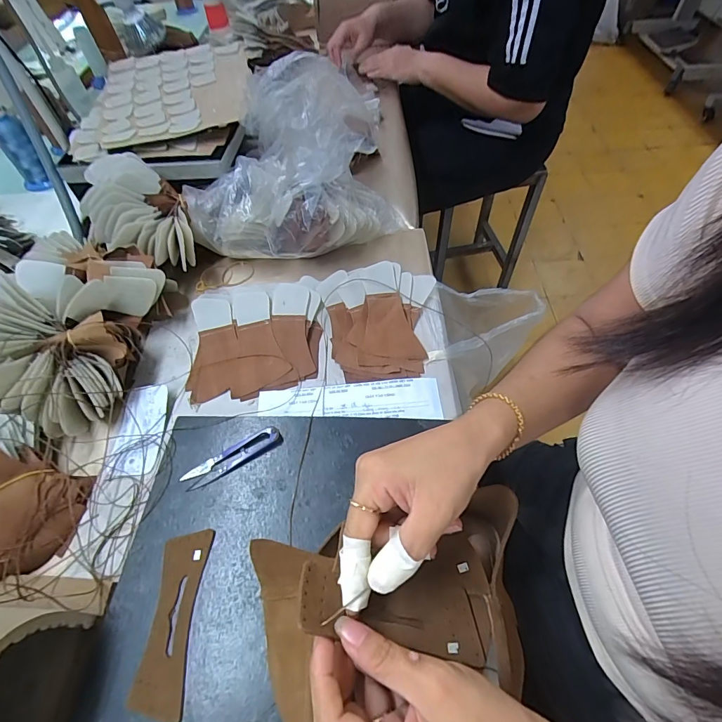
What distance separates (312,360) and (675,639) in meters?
0.389

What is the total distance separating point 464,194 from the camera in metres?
1.007

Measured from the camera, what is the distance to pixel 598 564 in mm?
308

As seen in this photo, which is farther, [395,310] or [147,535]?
[395,310]

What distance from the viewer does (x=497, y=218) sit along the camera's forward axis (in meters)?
1.738

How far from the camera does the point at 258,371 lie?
0.475 meters

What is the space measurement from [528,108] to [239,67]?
0.544m

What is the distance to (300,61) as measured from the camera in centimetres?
47.5

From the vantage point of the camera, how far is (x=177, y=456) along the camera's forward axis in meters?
0.406

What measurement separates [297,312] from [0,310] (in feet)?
1.034

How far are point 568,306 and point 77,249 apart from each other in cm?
146.1

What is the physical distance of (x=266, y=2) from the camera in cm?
118.3

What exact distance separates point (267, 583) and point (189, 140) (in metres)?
0.582

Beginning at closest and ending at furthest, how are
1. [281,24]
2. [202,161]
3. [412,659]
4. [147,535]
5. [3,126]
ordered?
[412,659]
[147,535]
[202,161]
[3,126]
[281,24]

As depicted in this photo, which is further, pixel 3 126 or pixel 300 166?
pixel 3 126

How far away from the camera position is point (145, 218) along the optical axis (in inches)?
20.51

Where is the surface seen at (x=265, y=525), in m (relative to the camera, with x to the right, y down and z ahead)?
(-0.088, 0.152, 0.364)

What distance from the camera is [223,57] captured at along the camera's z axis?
2.317 feet

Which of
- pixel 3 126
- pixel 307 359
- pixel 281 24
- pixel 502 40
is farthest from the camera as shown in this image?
pixel 281 24

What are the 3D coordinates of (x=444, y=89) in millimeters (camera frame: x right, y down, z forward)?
(181, -592, 861)

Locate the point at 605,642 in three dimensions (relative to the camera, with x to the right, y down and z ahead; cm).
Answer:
(18.6, 21.5, 30.1)

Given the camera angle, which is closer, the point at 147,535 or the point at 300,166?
the point at 147,535

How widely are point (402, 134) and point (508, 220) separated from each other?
113.7 cm
